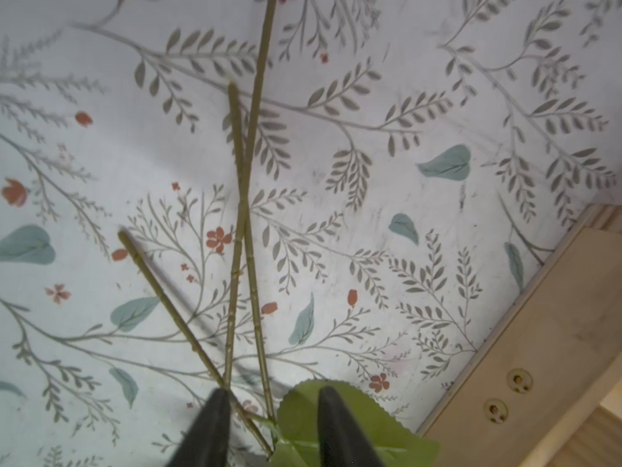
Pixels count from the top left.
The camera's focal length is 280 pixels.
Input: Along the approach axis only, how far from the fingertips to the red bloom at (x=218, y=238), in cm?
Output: 6.9
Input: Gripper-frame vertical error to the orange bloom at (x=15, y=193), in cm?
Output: 5.0 up
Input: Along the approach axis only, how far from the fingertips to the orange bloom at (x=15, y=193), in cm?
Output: 6.4
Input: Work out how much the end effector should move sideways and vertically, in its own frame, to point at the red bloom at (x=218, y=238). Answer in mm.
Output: 33 left and 25 up
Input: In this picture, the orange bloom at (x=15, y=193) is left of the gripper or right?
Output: left
